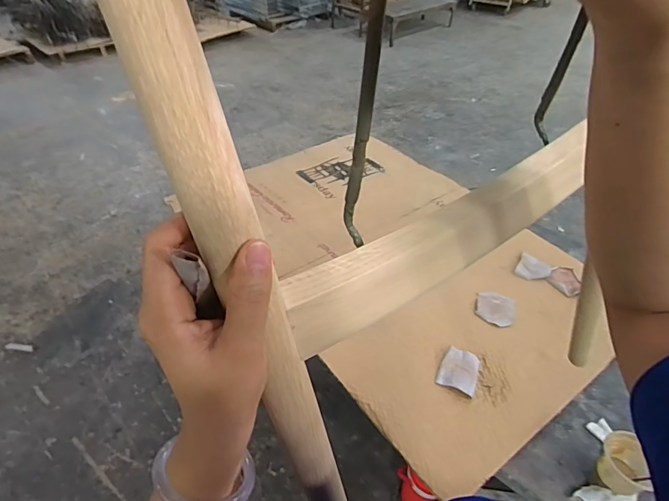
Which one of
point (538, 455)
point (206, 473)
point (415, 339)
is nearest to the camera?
point (206, 473)

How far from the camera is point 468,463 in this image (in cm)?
93.1

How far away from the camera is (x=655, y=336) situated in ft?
0.972

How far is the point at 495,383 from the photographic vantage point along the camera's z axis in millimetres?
1084

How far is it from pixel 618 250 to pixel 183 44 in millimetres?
285

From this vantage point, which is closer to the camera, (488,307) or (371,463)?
(488,307)

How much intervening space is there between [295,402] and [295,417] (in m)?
0.015

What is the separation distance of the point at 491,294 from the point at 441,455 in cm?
53.6

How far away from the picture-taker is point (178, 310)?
0.790 feet

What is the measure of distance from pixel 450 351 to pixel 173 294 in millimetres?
1005

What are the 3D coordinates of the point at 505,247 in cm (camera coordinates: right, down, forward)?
(56.9, -1.1, 143.4)

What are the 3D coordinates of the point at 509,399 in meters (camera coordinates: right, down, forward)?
(0.427, 0.365, 1.053)

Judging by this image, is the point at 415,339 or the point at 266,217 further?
the point at 266,217

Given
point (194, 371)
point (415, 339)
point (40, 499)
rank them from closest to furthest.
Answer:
point (194, 371) → point (415, 339) → point (40, 499)

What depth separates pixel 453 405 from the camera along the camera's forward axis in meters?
1.028

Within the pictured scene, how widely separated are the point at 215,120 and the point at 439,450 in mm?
947

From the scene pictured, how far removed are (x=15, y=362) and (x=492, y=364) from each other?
6.034ft

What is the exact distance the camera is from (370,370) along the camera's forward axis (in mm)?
1087

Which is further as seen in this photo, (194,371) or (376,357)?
(376,357)

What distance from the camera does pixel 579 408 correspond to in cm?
104.4

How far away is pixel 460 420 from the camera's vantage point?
1.003 m

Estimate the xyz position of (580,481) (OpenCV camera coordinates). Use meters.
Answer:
(0.514, 0.484, 0.901)

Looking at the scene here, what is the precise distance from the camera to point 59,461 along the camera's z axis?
1.479 m
